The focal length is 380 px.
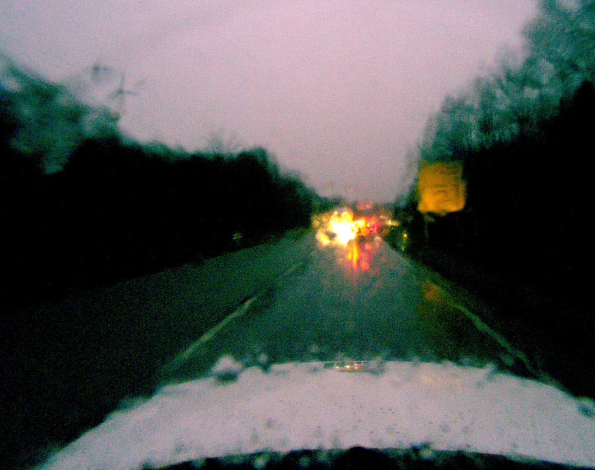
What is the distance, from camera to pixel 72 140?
682 inches

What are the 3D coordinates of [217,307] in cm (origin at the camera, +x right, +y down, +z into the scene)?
(-133, 123, 702)

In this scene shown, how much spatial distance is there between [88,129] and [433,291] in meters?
17.6

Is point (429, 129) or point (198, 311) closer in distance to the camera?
point (198, 311)

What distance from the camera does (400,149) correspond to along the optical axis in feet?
62.1

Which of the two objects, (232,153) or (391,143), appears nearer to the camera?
(391,143)

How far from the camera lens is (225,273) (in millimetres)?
11371

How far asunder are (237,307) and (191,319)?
88cm

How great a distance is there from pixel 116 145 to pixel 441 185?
15.9m

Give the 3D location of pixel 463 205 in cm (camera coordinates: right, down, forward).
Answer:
(854, -151, 1848)

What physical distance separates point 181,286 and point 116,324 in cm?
326

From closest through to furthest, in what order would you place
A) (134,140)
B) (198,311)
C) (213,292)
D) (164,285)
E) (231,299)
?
(198,311), (231,299), (213,292), (164,285), (134,140)

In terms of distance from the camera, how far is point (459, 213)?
1857 centimetres

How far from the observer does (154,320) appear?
6421 millimetres

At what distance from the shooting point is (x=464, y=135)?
1818 centimetres

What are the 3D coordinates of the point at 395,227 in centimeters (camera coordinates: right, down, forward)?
(515, -39, 1931)

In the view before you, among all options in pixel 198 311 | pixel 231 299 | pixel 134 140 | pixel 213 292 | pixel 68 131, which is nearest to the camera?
pixel 198 311

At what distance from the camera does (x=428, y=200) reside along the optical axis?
61.8 ft

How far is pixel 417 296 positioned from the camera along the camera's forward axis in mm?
19158

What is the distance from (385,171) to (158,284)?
13228 millimetres

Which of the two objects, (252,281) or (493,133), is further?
(493,133)

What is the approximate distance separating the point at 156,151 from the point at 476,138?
57.8 ft

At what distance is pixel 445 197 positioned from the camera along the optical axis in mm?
18679
